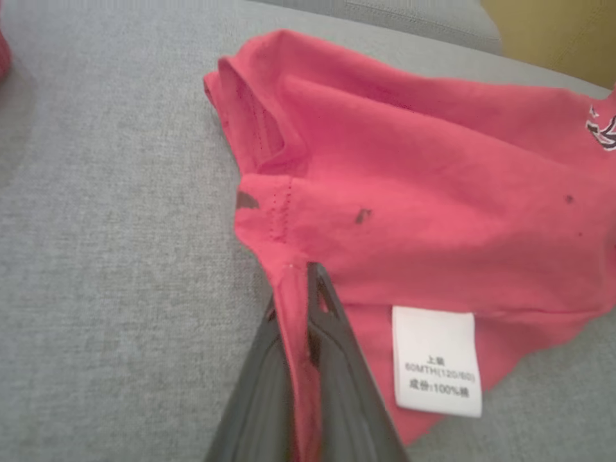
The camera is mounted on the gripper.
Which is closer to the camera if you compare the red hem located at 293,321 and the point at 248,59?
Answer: The red hem located at 293,321
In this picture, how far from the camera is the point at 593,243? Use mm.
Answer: 100 millimeters
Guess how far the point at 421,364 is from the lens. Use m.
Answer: 0.094 meters
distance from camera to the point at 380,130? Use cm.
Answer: 11.5 centimeters
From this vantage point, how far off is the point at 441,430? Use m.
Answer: 0.100 meters
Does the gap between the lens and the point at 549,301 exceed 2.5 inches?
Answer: Yes
